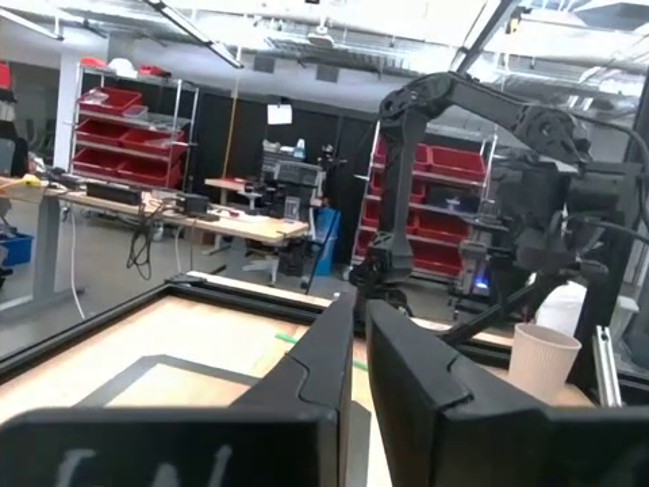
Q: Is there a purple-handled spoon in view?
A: No
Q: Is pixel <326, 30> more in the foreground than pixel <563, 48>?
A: No
